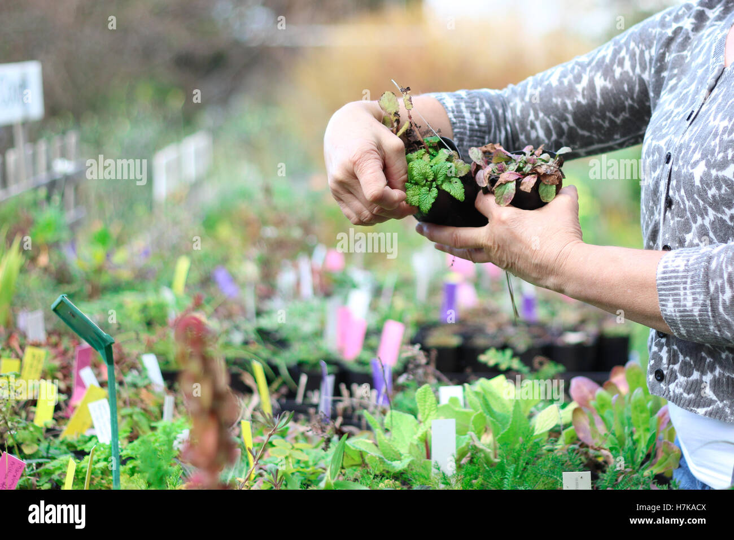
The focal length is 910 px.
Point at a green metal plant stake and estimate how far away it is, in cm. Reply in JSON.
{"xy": [106, 353], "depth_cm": 93.5}
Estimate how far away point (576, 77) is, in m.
1.106
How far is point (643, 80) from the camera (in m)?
1.076
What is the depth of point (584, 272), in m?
0.893
